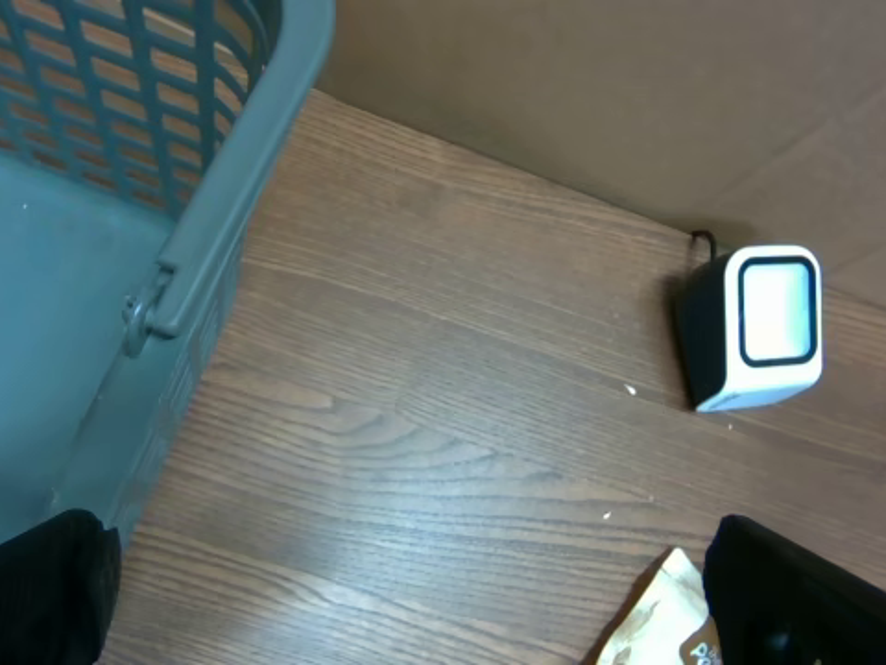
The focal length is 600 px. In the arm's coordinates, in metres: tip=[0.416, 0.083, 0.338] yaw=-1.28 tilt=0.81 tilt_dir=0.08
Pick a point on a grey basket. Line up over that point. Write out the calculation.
Grey basket: pixel (45, 137)
Spot straight below the gripper: (288, 540)
Gap right in the image ≈ -0.180 m
Gap up in the image ≈ 0.249 m
Image right, in the arm's axes = (cos(yaw), sin(yaw)) = (cos(-1.28), sin(-1.28)) = (0.287, -0.958)
Image up, in the arm's axes = (-sin(yaw), cos(yaw)) = (0.958, 0.287)
Move = gap right * image right + gap up * image up = -0.180 * (0.287, -0.958) + 0.249 * (0.958, 0.287) = (0.187, 0.244) m
Target = tip + move = (0.416, 0.083) + (0.187, 0.244) = (0.603, 0.327) m
Distance to move = sqrt(0.187^2 + 0.244^2) = 0.307 m
Lined up already (within 0.02 m)? 0.307 >= 0.02, so no
